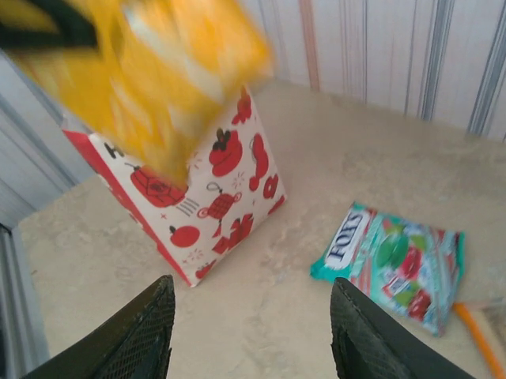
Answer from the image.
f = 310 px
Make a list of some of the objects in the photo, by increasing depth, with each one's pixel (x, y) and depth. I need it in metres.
green candy bag: [414, 271]; 0.353 m
red and white box: [236, 184]; 0.401 m

